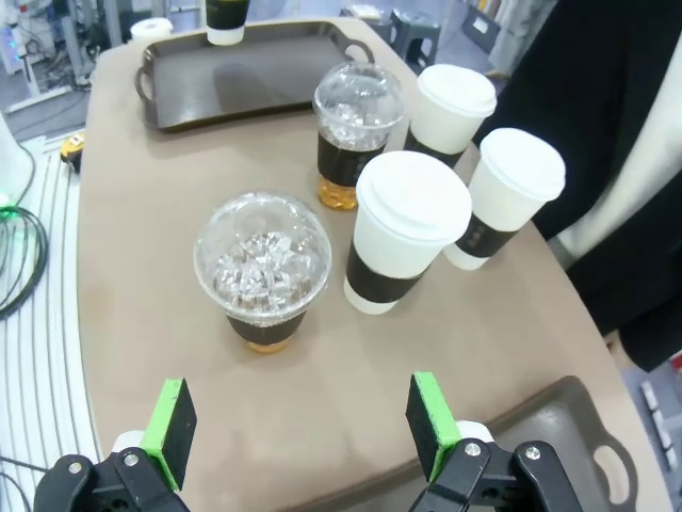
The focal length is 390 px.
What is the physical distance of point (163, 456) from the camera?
8.6 cm

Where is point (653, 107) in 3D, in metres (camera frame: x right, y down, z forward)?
(0.366, -0.187, 0.316)

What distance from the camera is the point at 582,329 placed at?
0.436m

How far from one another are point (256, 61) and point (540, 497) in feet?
2.348

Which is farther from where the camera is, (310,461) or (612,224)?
(612,224)

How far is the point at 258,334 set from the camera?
293mm

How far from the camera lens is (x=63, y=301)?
19.09 inches

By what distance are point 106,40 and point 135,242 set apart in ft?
7.553

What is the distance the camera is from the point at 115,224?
0.406m

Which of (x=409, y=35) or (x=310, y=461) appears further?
(x=409, y=35)

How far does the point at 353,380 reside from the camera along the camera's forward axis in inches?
14.24

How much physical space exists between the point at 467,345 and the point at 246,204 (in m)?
0.281

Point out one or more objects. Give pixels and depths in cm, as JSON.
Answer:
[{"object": "cups", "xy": [263, 268], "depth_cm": 21.8}]

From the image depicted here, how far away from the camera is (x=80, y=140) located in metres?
0.595

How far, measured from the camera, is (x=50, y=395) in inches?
16.06

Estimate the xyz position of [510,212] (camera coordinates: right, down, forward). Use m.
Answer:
(0.163, -0.052, 0.345)

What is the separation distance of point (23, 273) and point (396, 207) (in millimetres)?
609

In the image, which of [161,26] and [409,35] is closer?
[161,26]
